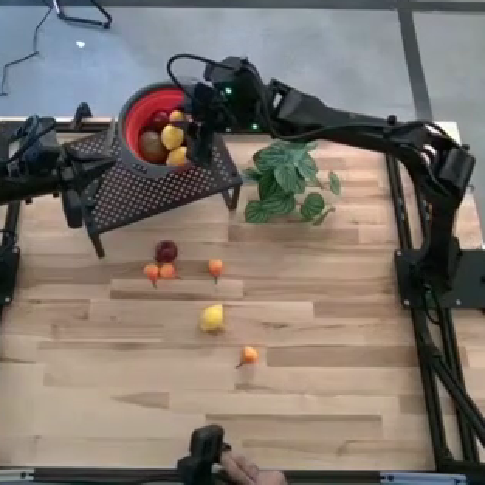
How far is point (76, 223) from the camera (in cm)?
71.2
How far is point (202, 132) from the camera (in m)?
0.882
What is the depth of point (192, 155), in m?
0.855
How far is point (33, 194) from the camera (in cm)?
72.5
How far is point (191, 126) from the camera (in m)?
0.885
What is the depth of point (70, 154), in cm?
73.9
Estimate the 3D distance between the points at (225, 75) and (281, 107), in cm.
10.2
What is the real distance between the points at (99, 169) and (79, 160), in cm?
3.3
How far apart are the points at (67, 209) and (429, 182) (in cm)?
51.4
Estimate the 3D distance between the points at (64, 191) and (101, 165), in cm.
8.7
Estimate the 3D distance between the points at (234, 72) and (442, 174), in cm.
34.1
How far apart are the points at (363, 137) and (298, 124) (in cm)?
9.8
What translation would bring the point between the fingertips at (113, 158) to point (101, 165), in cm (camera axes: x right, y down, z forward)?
-1.6, 1.1, -1.8
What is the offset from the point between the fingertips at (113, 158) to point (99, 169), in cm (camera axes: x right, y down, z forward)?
-2.0, 1.8, -1.2
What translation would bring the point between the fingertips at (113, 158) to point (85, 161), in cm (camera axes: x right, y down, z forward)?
-4.1, 0.6, -1.4
